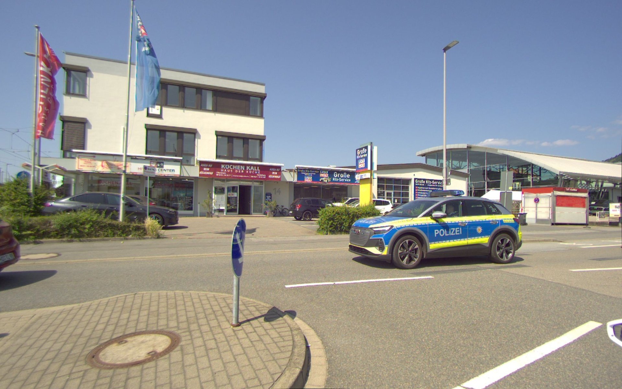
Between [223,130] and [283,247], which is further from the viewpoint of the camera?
[223,130]

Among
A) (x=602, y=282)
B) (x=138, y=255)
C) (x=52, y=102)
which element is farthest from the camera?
(x=52, y=102)

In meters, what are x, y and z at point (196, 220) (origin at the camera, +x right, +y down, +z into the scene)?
(-7.12, 1.38, 19.49)

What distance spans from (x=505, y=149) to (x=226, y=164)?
33.9 meters

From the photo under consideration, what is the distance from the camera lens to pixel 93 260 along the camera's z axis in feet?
25.5

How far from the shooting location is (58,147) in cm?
2171

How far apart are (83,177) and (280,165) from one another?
13693 mm

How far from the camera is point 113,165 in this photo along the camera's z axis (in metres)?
20.7

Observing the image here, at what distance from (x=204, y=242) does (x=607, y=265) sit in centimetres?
1096

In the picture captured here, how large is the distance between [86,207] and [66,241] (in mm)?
1181

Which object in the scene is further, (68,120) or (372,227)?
(68,120)

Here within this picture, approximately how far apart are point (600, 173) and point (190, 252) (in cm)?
4606

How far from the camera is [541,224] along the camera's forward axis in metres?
22.5

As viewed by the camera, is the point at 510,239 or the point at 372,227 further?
the point at 510,239

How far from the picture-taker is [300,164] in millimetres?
25101

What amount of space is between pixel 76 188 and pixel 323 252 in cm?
2344

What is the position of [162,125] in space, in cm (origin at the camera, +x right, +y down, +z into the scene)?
(-1136, -518, 2397)

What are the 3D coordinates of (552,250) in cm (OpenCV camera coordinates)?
(765, 165, 1021)

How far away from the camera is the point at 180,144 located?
80.5 ft

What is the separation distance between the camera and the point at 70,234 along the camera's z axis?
1004cm

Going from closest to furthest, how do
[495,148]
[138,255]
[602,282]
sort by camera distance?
1. [602,282]
2. [138,255]
3. [495,148]

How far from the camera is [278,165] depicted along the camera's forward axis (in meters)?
24.5

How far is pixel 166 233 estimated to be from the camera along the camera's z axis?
1264 cm
